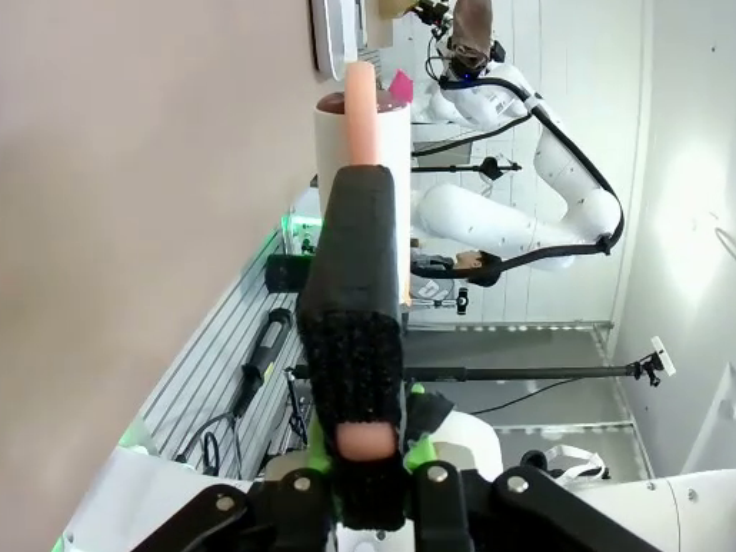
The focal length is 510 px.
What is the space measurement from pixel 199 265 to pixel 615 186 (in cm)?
434.3

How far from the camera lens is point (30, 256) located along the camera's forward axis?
22.4 centimetres

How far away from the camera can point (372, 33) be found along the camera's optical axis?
2.194 meters

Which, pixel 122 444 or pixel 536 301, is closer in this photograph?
pixel 122 444

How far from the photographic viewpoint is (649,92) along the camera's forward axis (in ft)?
12.019

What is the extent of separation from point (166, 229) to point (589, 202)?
37.31 inches

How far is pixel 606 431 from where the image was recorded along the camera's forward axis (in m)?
3.439

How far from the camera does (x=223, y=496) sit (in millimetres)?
103

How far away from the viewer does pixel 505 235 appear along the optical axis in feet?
3.467

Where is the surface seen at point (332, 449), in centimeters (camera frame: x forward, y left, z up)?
(11.6, 0.8, -4.1)

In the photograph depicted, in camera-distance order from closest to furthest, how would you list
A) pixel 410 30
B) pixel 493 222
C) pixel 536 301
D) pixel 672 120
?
pixel 493 222 < pixel 672 120 < pixel 410 30 < pixel 536 301

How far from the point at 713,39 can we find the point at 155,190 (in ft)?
11.614

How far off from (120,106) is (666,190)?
158.72 inches

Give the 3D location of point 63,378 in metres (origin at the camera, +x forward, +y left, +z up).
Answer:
(0.249, 0.169, -0.056)

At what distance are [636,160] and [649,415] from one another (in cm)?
211.3

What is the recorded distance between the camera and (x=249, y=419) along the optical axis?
34.80 inches

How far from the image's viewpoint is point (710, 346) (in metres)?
2.668

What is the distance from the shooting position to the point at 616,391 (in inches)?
150.15

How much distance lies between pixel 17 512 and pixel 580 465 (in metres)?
1.780

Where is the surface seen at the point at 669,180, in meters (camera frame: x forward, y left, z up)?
(3.386, -2.261, 0.729)

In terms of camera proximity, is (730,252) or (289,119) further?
(730,252)

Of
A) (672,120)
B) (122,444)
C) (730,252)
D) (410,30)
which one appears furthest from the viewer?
(410,30)

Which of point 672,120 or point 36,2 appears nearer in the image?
point 36,2
